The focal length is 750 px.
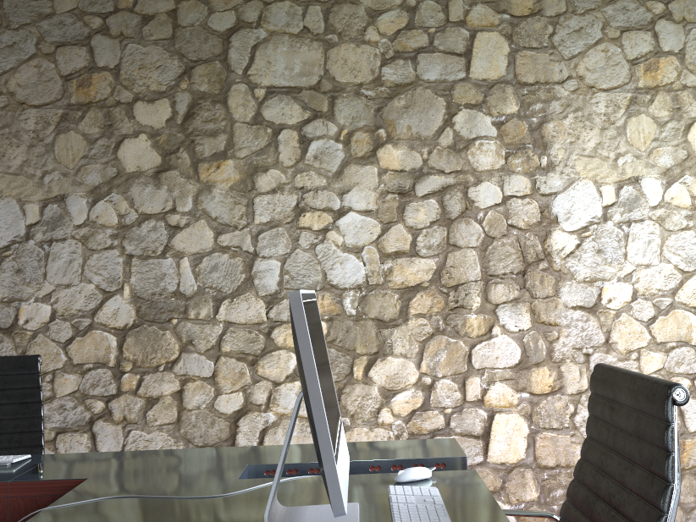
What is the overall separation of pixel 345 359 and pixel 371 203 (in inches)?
26.8

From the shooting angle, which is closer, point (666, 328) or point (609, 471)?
point (609, 471)

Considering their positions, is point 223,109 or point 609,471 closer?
point 609,471

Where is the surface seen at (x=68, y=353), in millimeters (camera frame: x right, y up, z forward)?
(-1189, -391, 3252)

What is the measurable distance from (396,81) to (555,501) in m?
1.94

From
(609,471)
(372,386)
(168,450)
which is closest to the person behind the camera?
(609,471)

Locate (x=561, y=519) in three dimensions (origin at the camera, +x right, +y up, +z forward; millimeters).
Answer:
(500, -605, 1763)

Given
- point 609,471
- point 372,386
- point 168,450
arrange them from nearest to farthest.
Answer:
point 609,471 < point 168,450 < point 372,386

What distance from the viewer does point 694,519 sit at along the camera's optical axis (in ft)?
10.4

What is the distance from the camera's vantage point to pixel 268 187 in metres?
3.27

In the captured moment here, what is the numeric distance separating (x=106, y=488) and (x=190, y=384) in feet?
4.20

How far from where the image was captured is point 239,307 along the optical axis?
3.24 metres

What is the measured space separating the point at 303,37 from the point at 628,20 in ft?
4.78

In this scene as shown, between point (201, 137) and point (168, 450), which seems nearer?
point (168, 450)

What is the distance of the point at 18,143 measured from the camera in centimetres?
329

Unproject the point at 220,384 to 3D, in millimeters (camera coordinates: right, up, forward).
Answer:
(-541, -524, 3235)

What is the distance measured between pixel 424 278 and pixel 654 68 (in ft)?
4.57

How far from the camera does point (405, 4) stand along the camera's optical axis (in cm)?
330

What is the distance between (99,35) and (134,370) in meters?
1.47

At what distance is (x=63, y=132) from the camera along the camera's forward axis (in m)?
3.28

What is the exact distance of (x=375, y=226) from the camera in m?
3.25

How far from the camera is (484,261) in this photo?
3.25m

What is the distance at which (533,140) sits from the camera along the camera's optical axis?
3.26 meters
